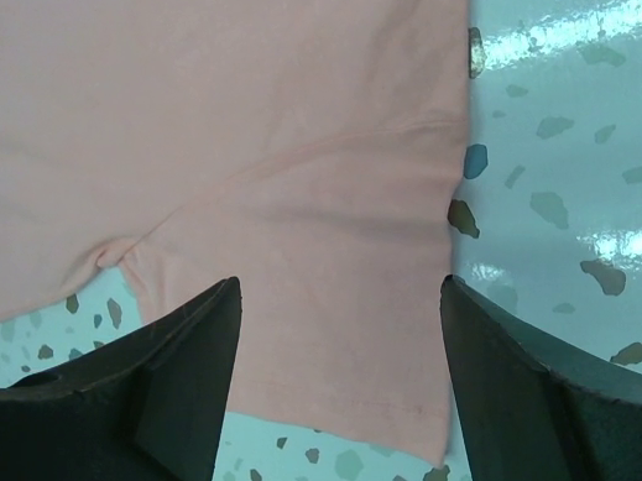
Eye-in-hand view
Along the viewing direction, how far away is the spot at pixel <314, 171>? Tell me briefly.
Maybe 241 mm.
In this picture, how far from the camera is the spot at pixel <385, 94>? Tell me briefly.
I'd estimate 217 mm.
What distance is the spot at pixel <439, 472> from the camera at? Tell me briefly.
Its depth is about 250 mm.
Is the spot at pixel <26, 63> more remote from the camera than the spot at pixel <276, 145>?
Yes
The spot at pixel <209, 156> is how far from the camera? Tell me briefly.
It's roughly 265 mm from the lens.
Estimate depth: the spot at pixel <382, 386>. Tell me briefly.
Close to 253 mm.
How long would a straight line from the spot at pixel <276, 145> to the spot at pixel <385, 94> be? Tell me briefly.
The distance is about 62 mm.
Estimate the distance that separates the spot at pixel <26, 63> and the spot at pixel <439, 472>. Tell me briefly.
I get 342 mm.
